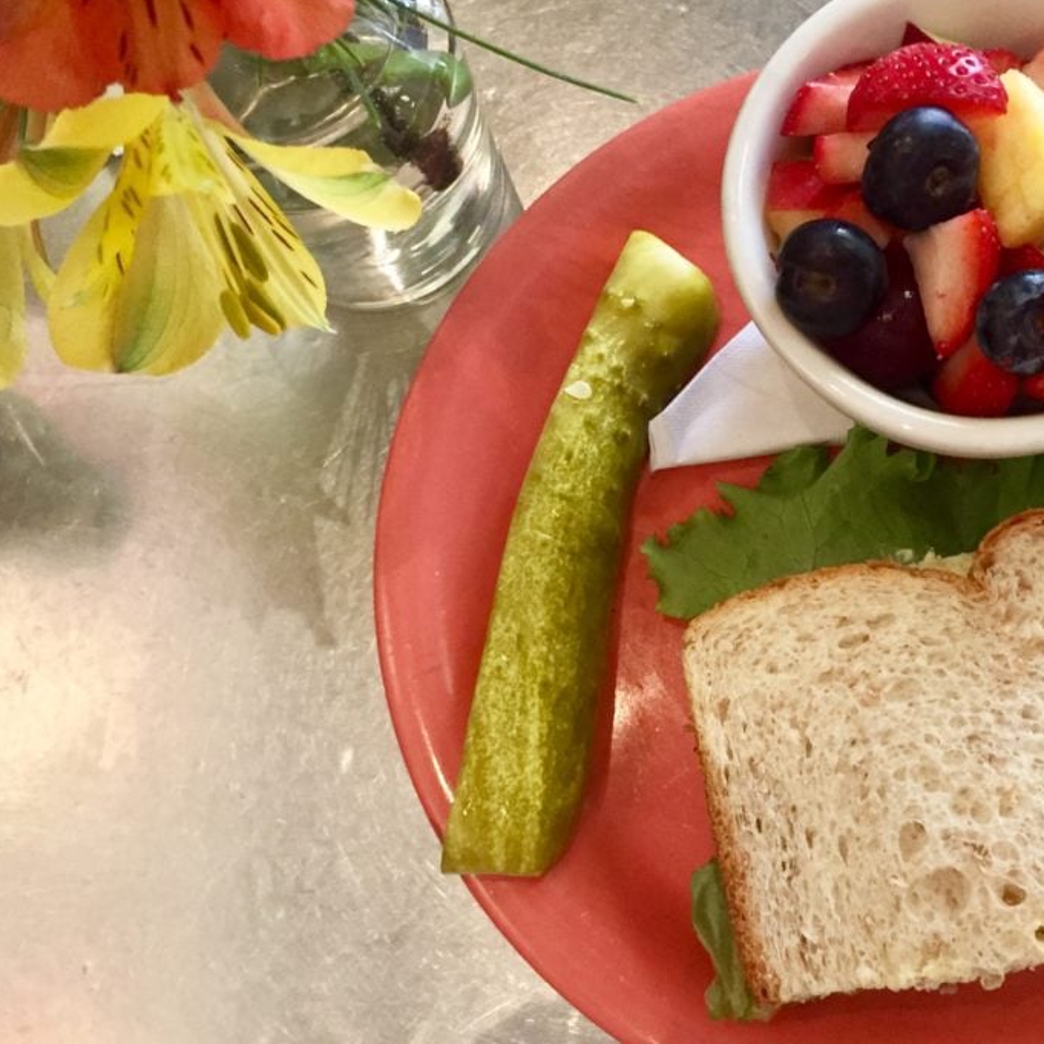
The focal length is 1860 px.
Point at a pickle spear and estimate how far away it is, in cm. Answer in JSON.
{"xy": [569, 566], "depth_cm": 37.1}
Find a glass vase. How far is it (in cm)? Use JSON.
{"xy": [393, 126], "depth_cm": 35.4}
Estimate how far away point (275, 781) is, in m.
0.421
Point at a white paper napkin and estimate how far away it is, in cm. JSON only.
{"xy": [793, 413], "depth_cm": 38.3}
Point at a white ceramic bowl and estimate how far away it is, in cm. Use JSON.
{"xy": [1014, 25], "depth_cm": 35.7}
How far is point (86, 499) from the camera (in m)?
0.440
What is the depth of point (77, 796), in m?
0.423
